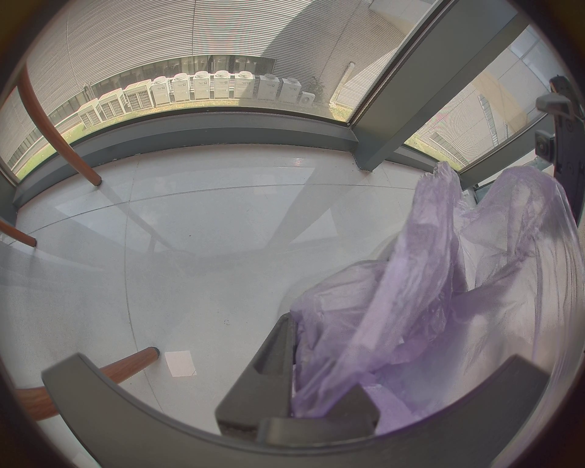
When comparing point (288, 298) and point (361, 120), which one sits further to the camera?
point (361, 120)

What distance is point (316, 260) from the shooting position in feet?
1.087

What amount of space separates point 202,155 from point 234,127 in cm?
9.9

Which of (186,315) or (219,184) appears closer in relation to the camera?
(186,315)

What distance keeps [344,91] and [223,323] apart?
61.1cm

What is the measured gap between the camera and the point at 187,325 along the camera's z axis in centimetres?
22.1

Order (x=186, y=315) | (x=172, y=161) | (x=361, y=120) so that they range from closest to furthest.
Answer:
1. (x=186, y=315)
2. (x=172, y=161)
3. (x=361, y=120)

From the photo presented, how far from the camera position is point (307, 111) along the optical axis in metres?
0.379

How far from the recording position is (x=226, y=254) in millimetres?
279

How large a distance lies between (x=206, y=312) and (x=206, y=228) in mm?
155

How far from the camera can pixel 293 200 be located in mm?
354

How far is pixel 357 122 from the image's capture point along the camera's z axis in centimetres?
41.9

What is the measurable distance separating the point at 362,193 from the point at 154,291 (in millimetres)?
550

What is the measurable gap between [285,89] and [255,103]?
84 millimetres

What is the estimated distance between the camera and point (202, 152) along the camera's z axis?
12.49 inches

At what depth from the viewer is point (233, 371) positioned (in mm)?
218

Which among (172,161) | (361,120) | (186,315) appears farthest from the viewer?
(361,120)

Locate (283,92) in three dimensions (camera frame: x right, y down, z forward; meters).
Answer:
(-0.024, -0.354, 0.311)

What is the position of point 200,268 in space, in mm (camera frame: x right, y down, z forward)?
(-166, 62, 257)

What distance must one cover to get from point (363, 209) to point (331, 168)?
14.5 cm

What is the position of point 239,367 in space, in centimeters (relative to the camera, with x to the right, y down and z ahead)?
(-9.7, 24.0, 22.4)

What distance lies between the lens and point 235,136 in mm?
330

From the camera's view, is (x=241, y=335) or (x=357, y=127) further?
(x=357, y=127)
